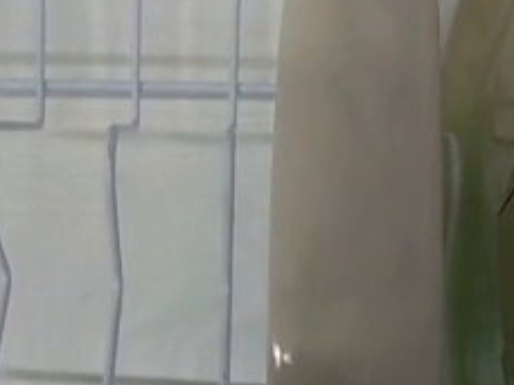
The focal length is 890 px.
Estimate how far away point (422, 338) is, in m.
0.087
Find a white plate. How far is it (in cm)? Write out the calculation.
Position in the image: (352, 169)
Opposite edges: (269, 270), (440, 270)
Size in the image = 440 - 269 = 171 px
Actual size ≈ 1.7 cm
Distance from the camera = focal length × actual size / size in the image = 890 × 1.7 / 171 = 8.8 cm
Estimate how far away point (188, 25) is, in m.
0.291
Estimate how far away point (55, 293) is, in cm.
30.6
